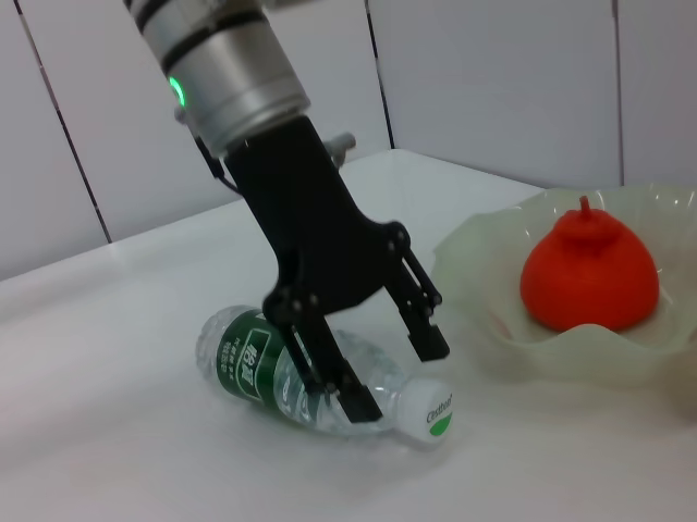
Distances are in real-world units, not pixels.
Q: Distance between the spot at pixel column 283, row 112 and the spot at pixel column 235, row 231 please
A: 49.7 centimetres.
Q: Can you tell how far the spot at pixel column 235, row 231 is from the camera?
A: 78.6 centimetres.
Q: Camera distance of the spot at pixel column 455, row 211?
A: 69.4 centimetres.
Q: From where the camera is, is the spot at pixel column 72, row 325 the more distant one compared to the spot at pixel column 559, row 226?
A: Yes.
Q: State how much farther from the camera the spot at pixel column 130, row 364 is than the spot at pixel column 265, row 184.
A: 23.7 centimetres.
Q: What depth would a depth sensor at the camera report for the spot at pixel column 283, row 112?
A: 30.1 centimetres.
